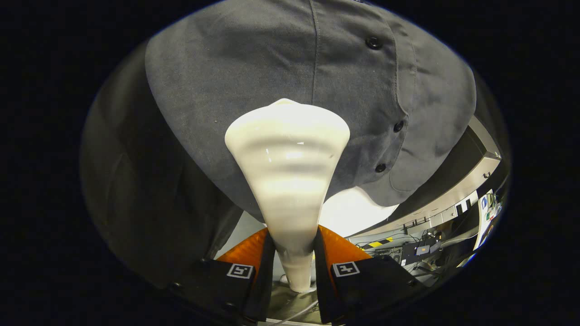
is point (256, 238) behind point (234, 270) depth-wise
Answer yes or no. yes
6 inches — is point (256, 255) closer than that to the camera? Answer yes or no. yes
Estimate, in the real 3D scene, the distance from point (256, 238) to point (336, 247). The direct distance between point (256, 238) and point (336, 247) works out to 2.7 inches.
Let me know the depth of point (322, 268). Judging by eye, point (322, 268) is 2.8 inches from the camera.
depth check: point (291, 256) beyond point (236, 260)? Answer yes or no. yes
9 inches: is point (336, 247) farther than that from the camera? Answer yes or no. no
How far is it from point (322, 268) over to point (234, 270)? The distance separating point (322, 268) and point (234, 270) is roughly 2.1 inches.
